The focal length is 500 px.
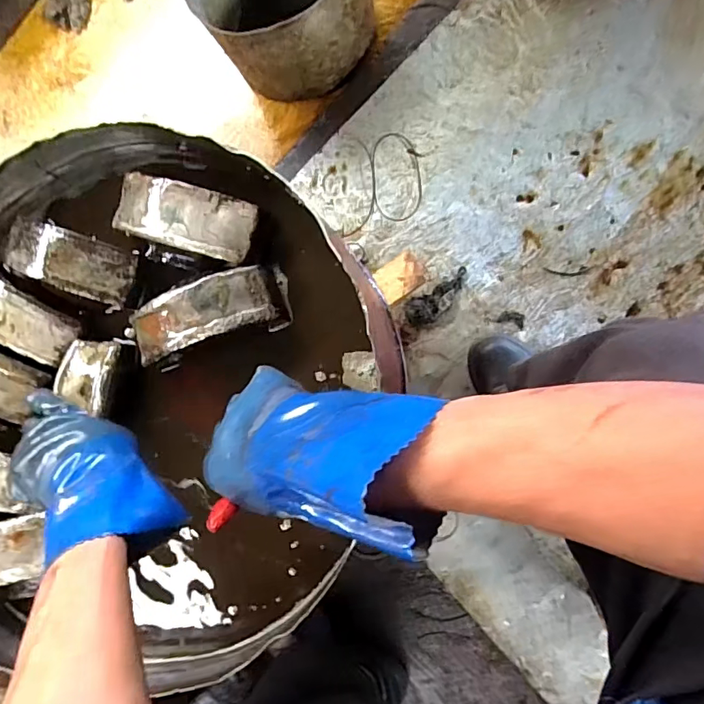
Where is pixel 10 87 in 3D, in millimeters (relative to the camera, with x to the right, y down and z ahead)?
(-712, -552, 1045)

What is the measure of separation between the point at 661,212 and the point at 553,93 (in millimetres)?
254

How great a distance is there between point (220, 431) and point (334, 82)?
29.80 inches

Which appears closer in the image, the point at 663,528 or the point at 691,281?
the point at 663,528

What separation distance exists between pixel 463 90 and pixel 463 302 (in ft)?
1.162

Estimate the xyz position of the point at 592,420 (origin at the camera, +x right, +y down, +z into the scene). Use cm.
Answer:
(11.4, 3.2, 23.7)

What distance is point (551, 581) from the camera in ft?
2.527

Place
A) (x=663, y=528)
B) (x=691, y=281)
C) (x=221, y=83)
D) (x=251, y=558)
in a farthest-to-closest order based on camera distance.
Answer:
(x=221, y=83)
(x=691, y=281)
(x=251, y=558)
(x=663, y=528)

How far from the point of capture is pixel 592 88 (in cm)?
78.6

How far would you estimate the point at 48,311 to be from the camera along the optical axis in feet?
1.769

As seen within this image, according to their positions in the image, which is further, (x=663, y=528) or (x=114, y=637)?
(x=114, y=637)

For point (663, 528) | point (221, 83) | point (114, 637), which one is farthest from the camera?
point (221, 83)

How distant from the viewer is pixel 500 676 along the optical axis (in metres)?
0.775

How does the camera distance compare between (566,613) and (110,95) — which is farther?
(110,95)

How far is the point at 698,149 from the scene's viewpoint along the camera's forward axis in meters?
0.756

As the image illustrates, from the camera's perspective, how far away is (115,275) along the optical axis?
1.742ft

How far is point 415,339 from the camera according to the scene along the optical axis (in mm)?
808

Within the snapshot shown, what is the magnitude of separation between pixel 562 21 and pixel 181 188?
69.9 cm

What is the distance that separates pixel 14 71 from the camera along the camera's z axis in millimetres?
1045

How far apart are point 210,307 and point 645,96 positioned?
0.740 metres

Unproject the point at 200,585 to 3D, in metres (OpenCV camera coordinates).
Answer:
(-0.151, 0.232, 0.499)

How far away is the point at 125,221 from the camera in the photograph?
0.522 m

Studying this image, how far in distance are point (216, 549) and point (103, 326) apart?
27.1 cm
